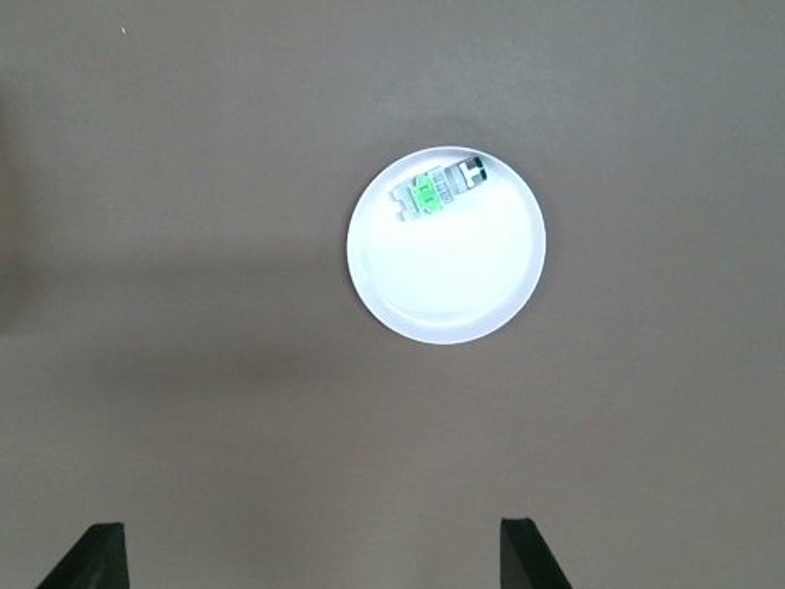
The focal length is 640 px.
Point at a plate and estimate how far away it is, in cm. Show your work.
Pixel: (451, 289)
Opposite edges: (346, 245), (546, 245)
Size in pixels = 546 - 346 = 200 px
Actual size ~ 18.6 cm
Distance = focal length * actual size / size in pixels = 640 * 18.6 / 200 = 59.5 cm
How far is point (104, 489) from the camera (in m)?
0.659
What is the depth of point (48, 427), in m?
0.645
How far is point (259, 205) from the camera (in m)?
0.598
